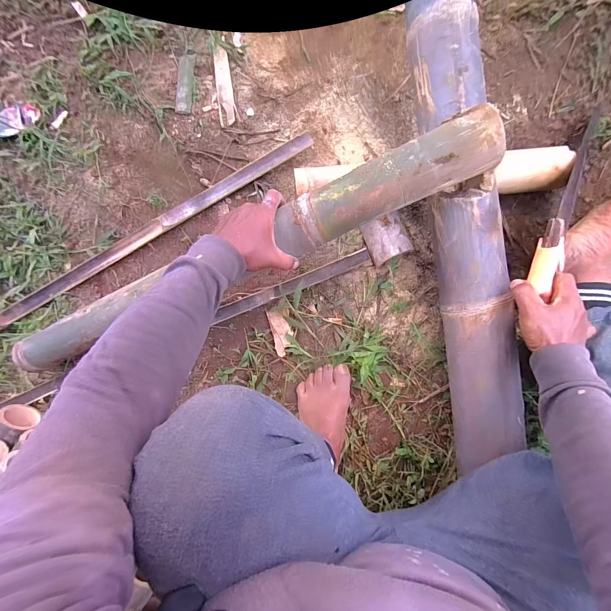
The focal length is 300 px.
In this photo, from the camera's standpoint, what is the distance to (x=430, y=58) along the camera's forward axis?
0.44 meters

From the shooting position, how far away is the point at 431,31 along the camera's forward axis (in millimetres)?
436

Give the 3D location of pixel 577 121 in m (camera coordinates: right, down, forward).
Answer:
(0.531, -0.359, 0.589)

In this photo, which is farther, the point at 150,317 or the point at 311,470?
the point at 150,317

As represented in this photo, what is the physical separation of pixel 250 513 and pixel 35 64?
114.7 cm

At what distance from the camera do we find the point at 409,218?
61.5cm

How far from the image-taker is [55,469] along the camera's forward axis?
0.639 ft

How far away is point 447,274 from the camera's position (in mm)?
461

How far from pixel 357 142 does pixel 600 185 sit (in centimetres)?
47.0

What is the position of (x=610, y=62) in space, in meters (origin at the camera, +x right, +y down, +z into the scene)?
(0.600, -0.478, 0.594)

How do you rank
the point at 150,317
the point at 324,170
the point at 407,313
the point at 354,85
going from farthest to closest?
the point at 354,85 > the point at 407,313 > the point at 324,170 > the point at 150,317

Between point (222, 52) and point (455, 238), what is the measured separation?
2.288 feet

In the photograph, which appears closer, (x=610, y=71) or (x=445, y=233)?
(x=445, y=233)

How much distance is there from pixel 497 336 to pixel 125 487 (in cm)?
46.6

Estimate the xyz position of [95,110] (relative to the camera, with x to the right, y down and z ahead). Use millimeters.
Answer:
(-509, -474, 733)

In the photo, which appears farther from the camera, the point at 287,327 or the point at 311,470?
the point at 287,327

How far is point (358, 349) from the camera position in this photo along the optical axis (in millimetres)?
568

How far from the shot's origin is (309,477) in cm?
25.4

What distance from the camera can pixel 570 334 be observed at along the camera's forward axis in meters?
0.36

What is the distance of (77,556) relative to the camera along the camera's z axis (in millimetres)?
164

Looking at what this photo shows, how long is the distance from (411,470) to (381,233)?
43.6 cm

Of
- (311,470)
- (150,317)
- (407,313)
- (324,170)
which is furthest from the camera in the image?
(407,313)

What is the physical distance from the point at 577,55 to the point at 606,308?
53.2 centimetres
